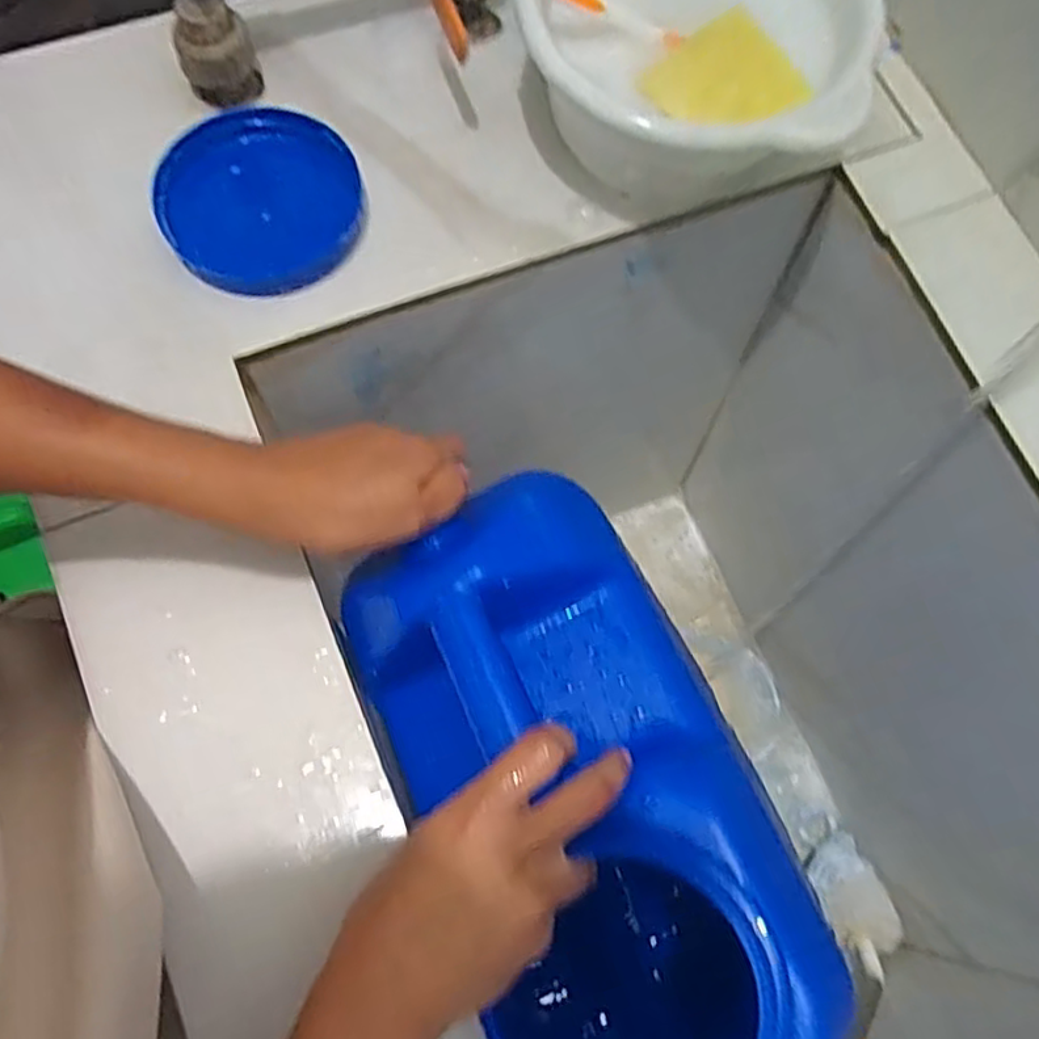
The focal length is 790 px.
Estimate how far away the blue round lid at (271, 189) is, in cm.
48.5
